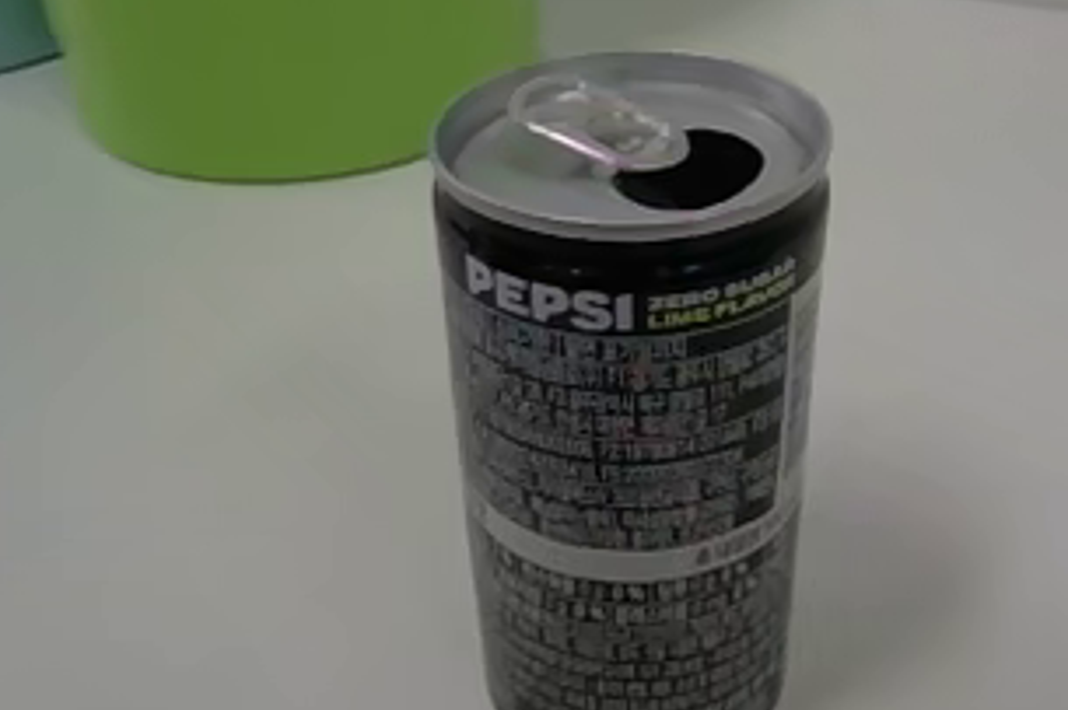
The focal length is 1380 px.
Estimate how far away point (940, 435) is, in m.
0.29
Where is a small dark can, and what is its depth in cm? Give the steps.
Location: (632, 431)
Endpoints: (456, 416), (807, 416)
Apparent span = 807 - 456 = 351 px
Physical span ≈ 4.9 cm
Distance = focal length · physical span / apparent span = 1380 · 4.9 / 351 = 19.3 cm
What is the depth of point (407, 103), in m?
0.39
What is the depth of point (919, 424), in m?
0.29
